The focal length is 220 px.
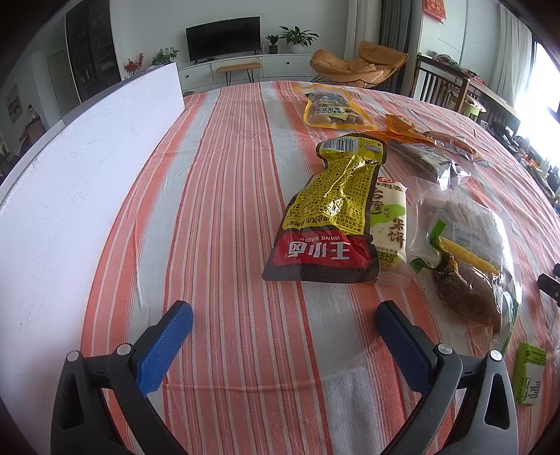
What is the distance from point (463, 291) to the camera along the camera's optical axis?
0.090 meters

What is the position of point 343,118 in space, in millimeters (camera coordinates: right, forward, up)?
(73, 221, 146)

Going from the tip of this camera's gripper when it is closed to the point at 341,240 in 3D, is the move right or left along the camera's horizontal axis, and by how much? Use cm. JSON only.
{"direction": "right", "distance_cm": 3.0}

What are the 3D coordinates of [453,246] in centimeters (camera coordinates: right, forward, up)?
(10.9, 10.6, -0.4)

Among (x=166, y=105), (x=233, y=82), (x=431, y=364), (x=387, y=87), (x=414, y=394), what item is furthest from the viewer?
(x=233, y=82)

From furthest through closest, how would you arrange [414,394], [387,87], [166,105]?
1. [387,87]
2. [166,105]
3. [414,394]

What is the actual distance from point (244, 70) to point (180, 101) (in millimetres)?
2279

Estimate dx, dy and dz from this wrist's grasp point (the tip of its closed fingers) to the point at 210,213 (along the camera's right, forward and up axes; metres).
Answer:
(-0.052, 0.019, 0.054)

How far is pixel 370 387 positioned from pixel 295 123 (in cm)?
26.9

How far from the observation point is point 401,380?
8.2 centimetres

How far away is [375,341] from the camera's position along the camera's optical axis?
0.096 meters

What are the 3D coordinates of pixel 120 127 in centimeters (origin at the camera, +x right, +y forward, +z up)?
(-15.3, 13.9, 10.7)

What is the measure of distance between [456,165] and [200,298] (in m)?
0.280

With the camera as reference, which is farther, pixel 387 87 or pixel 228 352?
pixel 387 87

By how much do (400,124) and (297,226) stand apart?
25.3cm

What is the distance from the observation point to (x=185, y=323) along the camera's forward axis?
0.314 ft

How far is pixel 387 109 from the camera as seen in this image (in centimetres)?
29.9

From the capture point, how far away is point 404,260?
111 mm

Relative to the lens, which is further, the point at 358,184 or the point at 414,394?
the point at 358,184

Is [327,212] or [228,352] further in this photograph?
[327,212]

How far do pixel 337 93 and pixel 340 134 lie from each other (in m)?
0.122

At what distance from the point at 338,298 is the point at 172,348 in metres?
0.089

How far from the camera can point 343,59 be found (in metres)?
1.422

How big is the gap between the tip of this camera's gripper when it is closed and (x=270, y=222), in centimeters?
4.9

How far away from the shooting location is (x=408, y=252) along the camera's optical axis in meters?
0.128

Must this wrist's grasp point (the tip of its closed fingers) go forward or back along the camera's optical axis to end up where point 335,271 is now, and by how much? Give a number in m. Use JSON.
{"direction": "back", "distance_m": 0.029}

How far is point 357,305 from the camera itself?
0.358 feet
